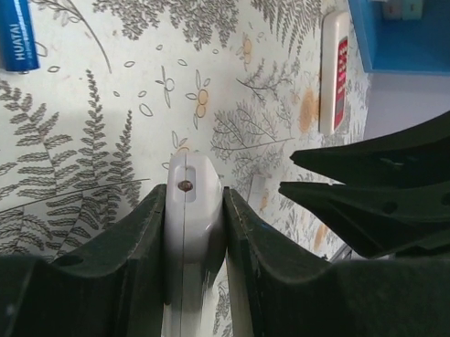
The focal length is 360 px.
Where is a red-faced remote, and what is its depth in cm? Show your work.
Pixel: (336, 68)
Edges: (329, 135), (336, 11)
Size in pixels = √((336 - 329)² + (135 - 11)²) = 124 px
True size ≈ 13.4 cm
Depth = focal length × true size / size in pixels = 360 × 13.4 / 124 = 38.9 cm
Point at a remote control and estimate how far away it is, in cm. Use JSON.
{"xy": [192, 205], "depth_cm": 11.6}
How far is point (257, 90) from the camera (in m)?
0.265
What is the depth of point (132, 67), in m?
0.157
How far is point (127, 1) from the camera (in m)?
0.149
